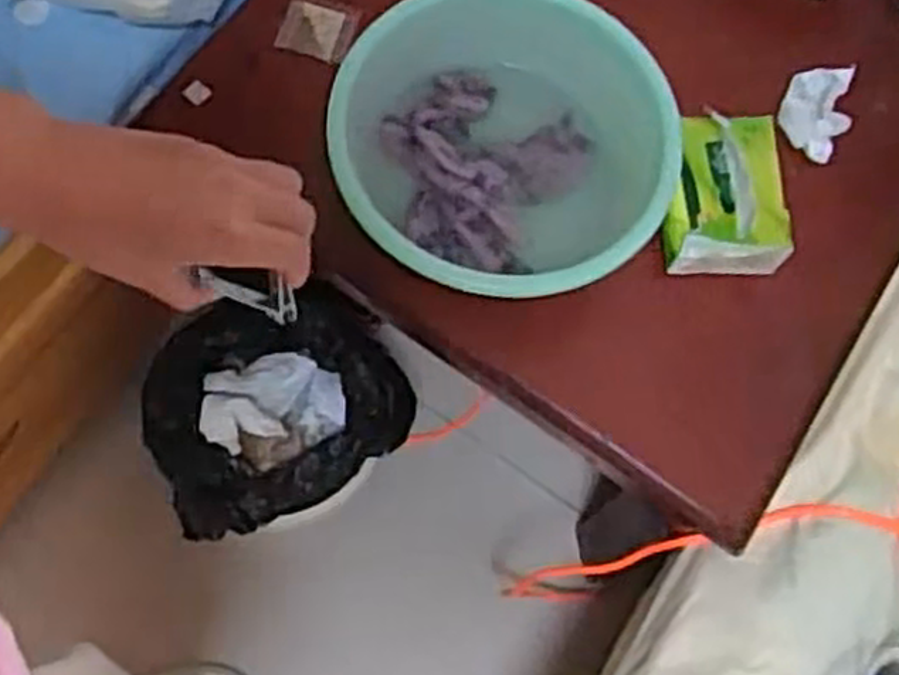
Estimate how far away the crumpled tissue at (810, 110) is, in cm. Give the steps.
Edges: (817, 68), (817, 165)
True span ~ 8.2 cm
Span in the image = 165 - 68 = 97 px
Focal length ~ 1060 px
Distance from the camera = focal length * true span / span in the image = 1060 * 8.2 / 97 = 89.6 cm
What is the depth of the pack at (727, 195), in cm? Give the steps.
Edges: (720, 115), (720, 276)
True span ~ 12.7 cm
Span in the image = 276 - 115 = 161 px
Distance from the camera = focal length * true span / span in the image = 1060 * 12.7 / 161 = 83.6 cm
